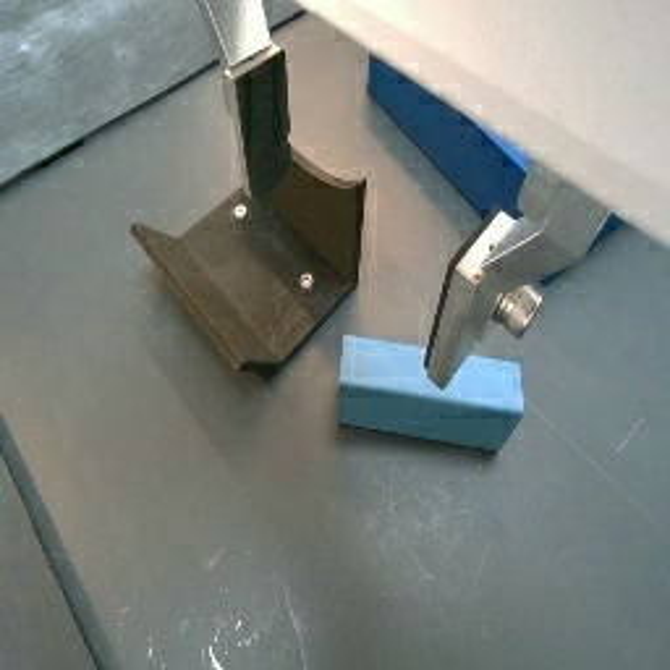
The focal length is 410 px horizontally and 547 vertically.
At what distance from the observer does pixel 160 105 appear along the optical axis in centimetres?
39.9

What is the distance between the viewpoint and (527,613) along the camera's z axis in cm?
21.1

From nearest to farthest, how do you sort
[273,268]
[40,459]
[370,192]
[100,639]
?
[100,639], [40,459], [273,268], [370,192]

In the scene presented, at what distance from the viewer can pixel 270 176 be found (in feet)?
0.591

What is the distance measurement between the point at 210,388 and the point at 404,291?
147 mm

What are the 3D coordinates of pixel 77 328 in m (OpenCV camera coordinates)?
(-0.176, -0.003, 0.285)

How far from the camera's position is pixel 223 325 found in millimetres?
251

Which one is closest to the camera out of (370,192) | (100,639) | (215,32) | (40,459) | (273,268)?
(215,32)

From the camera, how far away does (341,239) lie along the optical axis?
279 millimetres

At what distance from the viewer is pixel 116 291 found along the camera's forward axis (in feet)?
0.983

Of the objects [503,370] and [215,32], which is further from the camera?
[503,370]

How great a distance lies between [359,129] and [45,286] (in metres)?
0.281

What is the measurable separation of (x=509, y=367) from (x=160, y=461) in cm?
20.7

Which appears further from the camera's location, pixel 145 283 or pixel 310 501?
pixel 145 283

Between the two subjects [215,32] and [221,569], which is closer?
[215,32]

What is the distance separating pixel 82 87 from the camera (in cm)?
36.7

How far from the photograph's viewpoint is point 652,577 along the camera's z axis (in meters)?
0.219

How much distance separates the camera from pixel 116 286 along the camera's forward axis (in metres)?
0.302

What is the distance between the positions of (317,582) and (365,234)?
19.7cm

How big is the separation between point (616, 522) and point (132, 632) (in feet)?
0.880

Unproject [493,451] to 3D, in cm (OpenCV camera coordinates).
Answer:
(10.2, 5.4, 24.9)

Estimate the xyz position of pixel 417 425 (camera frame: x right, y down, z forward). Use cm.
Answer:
(5.3, 4.0, 23.9)

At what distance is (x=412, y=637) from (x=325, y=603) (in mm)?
46
